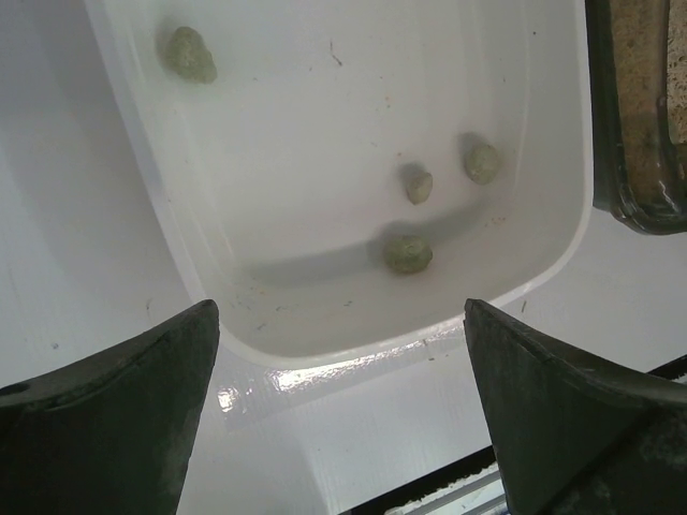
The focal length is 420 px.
Which is nearer to us in this shot, the spot at pixel [514, 182] or the spot at pixel [181, 376]?
spot at pixel [181, 376]
what depth is the spot at pixel [254, 32] at
[cm]
27.5
What is the depth value of the spot at pixel [230, 372]? [cm]
30.8
what is distance of the spot at pixel [230, 145] to the camera
[cm]
28.2
